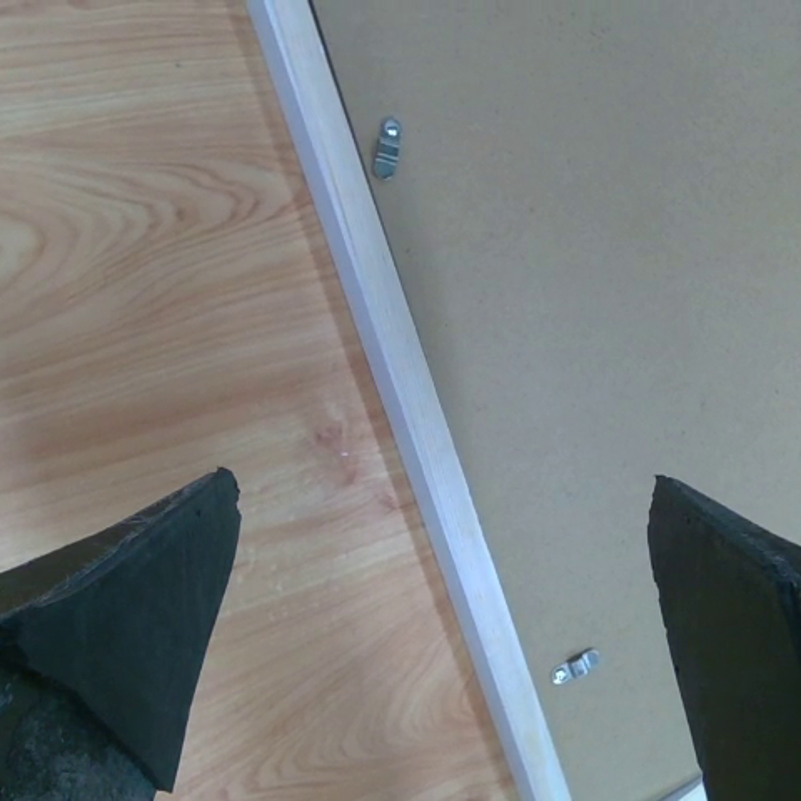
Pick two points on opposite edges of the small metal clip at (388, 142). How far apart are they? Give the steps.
Real size ≈ 2.4 cm
Edge pixels: (382, 179), (393, 117)
Size in pixels = √((393 − 382)² + (179 − 117)²) = 63 px
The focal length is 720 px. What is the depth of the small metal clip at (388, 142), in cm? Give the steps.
Distance from the camera = focal length × real size / size in pixels = 720 × 2.4 / 63 = 27.4 cm
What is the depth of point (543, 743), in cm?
30.4
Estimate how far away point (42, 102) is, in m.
0.229
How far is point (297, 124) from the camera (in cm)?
25.7
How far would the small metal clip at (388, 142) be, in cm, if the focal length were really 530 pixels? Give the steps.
Distance from the camera = focal length × real size / size in pixels = 530 × 2.4 / 63 = 20.2 cm
